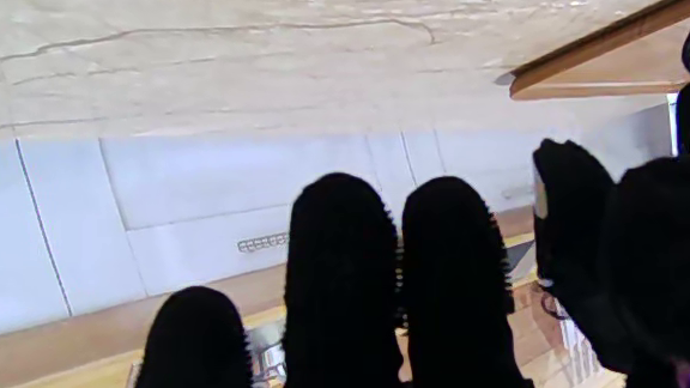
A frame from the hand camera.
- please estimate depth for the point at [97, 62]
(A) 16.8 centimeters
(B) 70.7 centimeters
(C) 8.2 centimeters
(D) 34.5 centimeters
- (D) 34.5 centimeters
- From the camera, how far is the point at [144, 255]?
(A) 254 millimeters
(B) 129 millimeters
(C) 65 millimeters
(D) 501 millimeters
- (D) 501 millimeters
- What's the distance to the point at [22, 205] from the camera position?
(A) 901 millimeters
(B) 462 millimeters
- (B) 462 millimeters
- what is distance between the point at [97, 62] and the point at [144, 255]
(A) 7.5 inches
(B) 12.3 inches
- (A) 7.5 inches
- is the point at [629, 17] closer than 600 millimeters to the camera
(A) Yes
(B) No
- (A) Yes
